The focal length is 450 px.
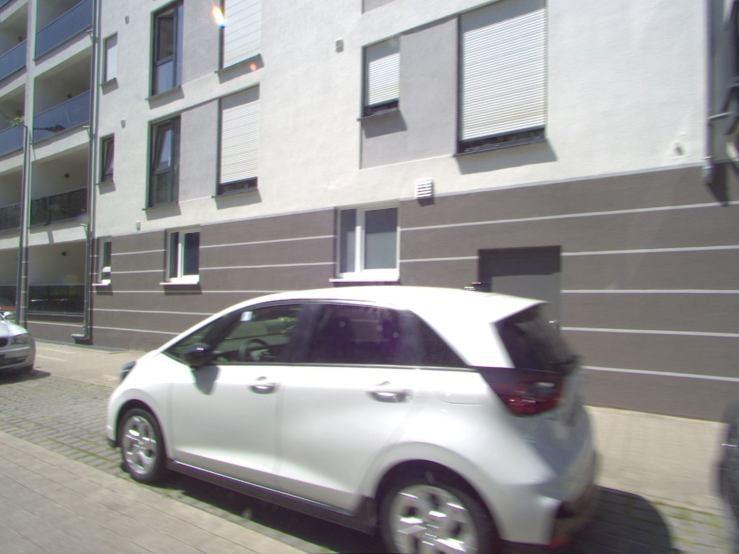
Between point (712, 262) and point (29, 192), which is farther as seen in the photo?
point (29, 192)

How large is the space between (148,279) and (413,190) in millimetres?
7781

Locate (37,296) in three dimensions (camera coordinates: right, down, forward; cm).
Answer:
(-1161, 65, 1572)

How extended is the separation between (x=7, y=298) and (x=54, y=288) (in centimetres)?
217

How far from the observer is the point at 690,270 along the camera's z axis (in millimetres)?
5649

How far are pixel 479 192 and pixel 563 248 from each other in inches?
59.3

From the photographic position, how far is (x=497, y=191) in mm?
6975

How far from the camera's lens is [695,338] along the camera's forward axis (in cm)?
558

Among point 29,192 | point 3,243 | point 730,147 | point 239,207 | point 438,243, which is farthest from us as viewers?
point 3,243

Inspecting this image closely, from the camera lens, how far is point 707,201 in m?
5.58

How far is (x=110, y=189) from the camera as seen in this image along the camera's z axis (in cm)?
1296

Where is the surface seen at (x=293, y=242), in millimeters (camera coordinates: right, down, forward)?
(-1529, -670, 9117)

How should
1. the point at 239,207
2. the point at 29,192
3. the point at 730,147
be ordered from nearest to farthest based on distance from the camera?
the point at 730,147 < the point at 239,207 < the point at 29,192

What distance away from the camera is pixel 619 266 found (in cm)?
605

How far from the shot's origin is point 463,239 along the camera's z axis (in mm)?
7205

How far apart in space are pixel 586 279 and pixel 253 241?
21.5 feet

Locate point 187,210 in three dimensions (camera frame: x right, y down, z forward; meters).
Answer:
(-4.45, -1.57, 11.03)

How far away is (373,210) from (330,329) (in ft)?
18.5

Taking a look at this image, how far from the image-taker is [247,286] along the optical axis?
974 centimetres

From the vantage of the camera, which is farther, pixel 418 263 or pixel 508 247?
pixel 418 263

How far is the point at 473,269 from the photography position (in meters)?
7.10

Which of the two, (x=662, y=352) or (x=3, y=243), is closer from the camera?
(x=662, y=352)

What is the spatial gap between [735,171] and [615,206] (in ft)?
4.21
